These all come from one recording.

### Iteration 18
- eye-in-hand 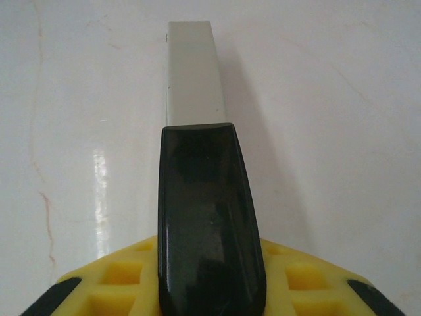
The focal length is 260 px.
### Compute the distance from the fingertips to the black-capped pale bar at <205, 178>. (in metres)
The fingertips are 0.032 m from the black-capped pale bar at <205, 178>.


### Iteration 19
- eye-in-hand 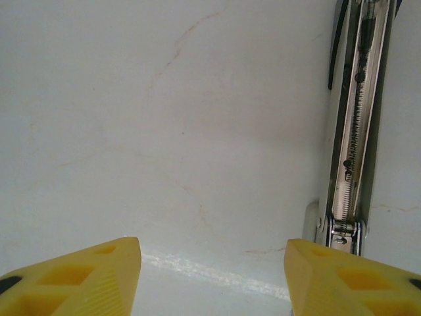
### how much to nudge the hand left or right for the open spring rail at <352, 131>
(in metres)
About 0.074 m right, I think.


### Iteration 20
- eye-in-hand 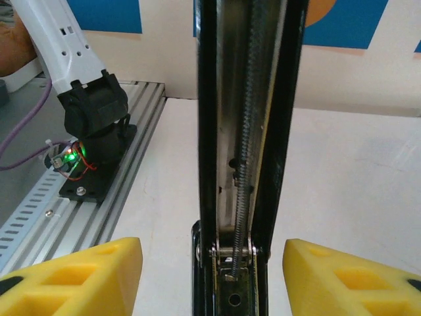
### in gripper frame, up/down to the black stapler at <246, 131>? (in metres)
Estimate: 0.050 m up.


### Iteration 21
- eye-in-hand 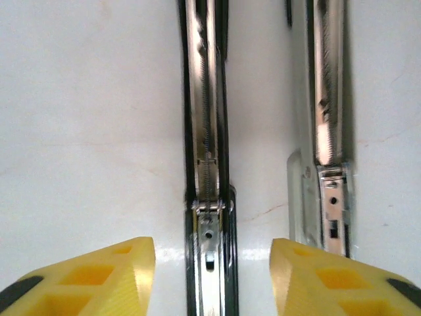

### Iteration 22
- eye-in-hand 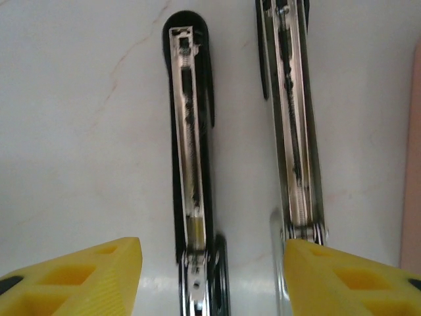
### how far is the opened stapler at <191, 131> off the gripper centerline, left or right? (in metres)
About 0.012 m left, I think.

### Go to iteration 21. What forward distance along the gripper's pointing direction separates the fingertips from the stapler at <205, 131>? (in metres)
0.057 m along the approach axis.

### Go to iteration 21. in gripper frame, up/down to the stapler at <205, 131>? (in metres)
Roughly 0.024 m up.

